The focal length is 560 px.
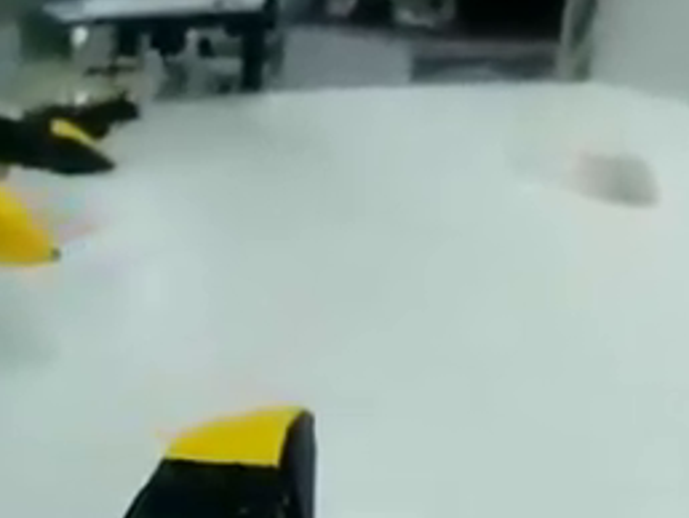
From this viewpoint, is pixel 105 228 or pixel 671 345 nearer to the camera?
pixel 671 345

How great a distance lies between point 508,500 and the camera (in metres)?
0.169

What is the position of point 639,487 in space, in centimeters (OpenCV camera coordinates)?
(9.5, 8.5, 16.5)

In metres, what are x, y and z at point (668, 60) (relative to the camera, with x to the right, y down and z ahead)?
(1.941, -1.186, 2.829)

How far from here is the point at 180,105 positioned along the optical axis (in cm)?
69.6

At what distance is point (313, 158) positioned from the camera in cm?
51.4

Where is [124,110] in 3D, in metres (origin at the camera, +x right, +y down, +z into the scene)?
(-0.265, -0.157, 0.608)

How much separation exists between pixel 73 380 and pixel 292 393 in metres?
0.094

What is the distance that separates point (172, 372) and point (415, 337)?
11.1cm

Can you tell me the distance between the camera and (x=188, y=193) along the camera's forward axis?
0.414m

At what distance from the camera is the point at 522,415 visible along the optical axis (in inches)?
8.16

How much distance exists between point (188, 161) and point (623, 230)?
1.202 feet

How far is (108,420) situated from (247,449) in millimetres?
126

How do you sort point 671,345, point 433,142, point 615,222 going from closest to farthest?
point 671,345 → point 615,222 → point 433,142

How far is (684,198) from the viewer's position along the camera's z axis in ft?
1.444

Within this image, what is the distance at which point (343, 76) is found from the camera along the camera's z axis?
2.724 meters

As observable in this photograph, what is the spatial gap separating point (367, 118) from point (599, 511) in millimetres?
583

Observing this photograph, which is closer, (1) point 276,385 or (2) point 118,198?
(1) point 276,385

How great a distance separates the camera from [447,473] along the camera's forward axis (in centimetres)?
18.2

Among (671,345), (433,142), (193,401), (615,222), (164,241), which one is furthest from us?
(433,142)

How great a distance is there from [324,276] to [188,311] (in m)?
0.079

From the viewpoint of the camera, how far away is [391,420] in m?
0.207

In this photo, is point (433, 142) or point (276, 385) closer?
point (276, 385)
